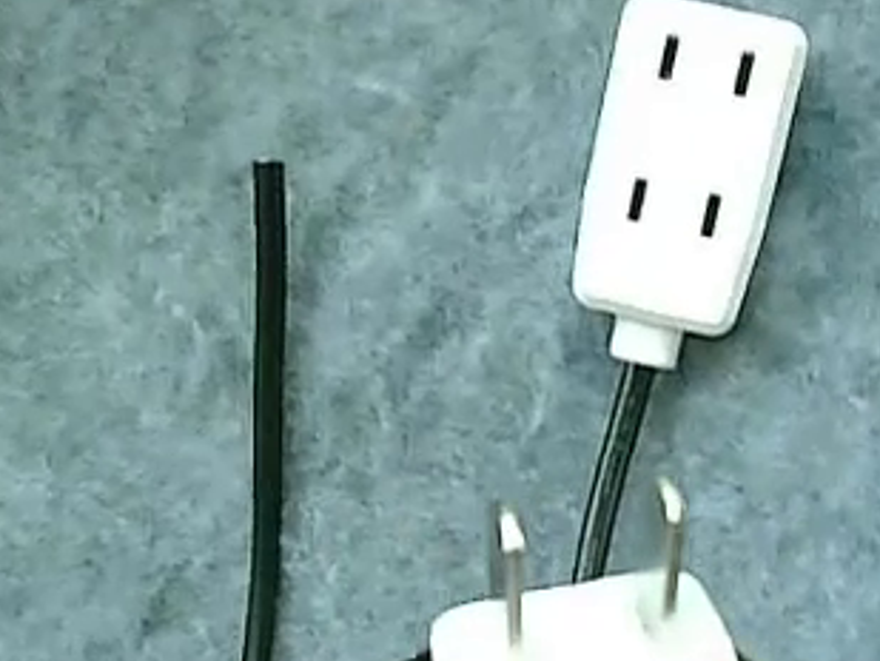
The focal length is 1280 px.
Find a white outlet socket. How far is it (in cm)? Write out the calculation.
Pixel: (690, 160)
Edge pixels: (650, 327), (720, 7)
Apparent span = √((720 - 650)² + (327 - 7)²) = 328 px
Physical span ≈ 5.0 cm
Distance = focal length × physical span / apparent span = 1280 × 5.0 / 328 = 19.5 cm
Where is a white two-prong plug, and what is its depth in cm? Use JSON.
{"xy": [582, 653], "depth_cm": 11.1}
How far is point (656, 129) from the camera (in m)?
0.203
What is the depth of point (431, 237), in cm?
22.6
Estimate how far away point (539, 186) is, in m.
0.223
